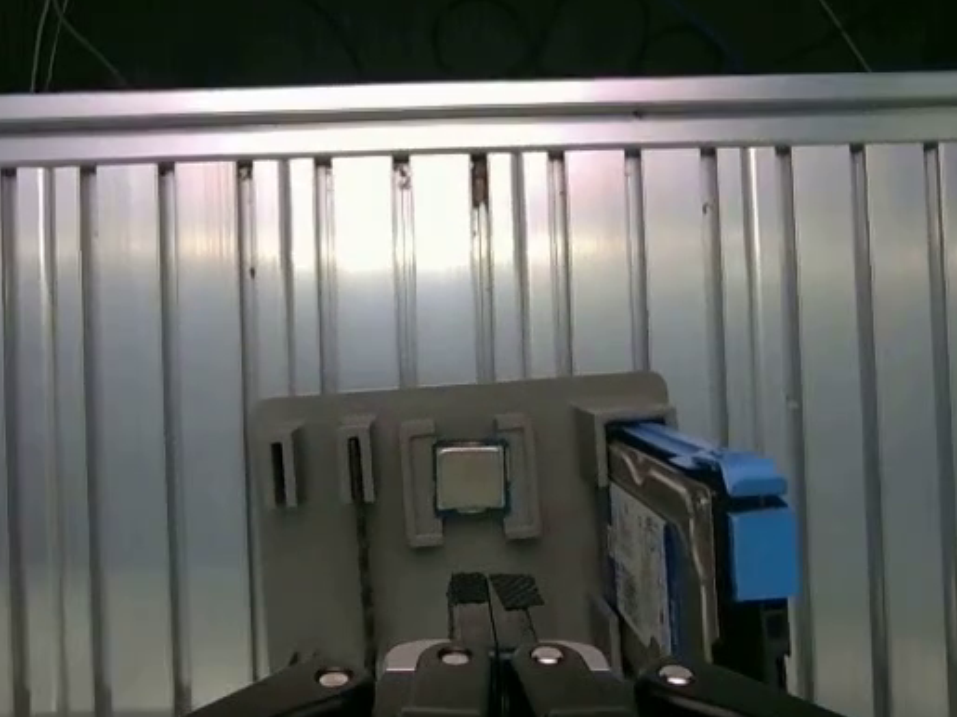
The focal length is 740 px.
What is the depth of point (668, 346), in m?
0.378
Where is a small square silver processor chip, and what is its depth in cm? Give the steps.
Position in the image: (469, 467)
Endpoints: (435, 478), (506, 478)
Span in pixels = 506 - 435 = 71 px
Real span ~ 3.4 cm
Depth = focal length * real span / span in pixels = 740 * 3.4 / 71 = 35.4 cm
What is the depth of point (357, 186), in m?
0.376
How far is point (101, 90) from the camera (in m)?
1.193
